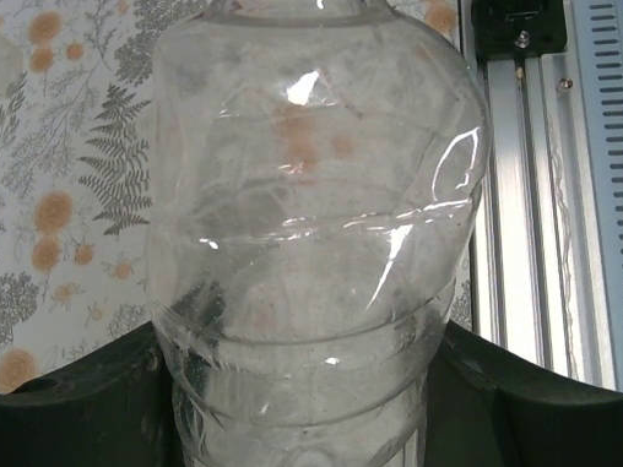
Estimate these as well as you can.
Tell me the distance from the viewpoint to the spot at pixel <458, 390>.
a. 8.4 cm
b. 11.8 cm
a. 8.4 cm
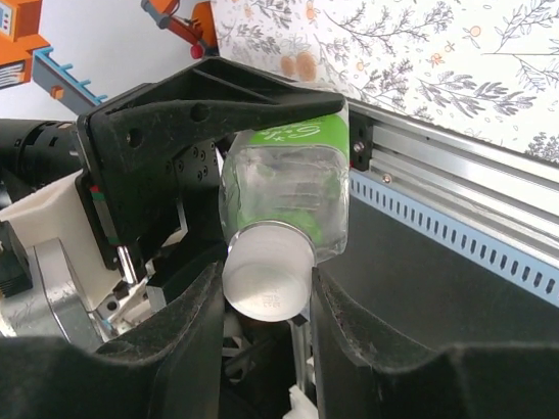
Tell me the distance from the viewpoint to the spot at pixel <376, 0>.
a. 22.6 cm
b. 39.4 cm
b. 39.4 cm
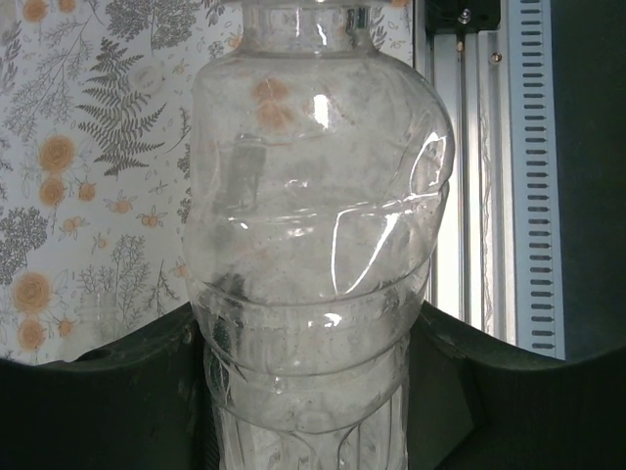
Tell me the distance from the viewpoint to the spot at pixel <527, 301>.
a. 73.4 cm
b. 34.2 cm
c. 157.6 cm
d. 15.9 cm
b. 34.2 cm
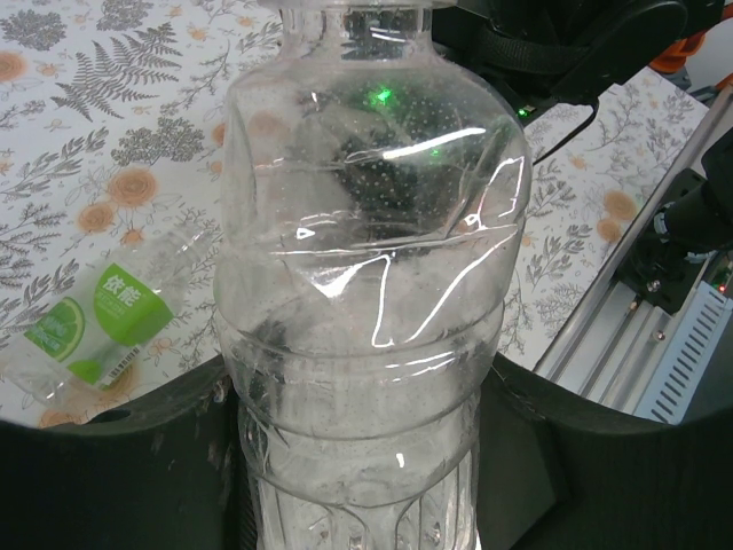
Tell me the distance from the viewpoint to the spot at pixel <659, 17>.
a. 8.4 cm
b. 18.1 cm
b. 18.1 cm
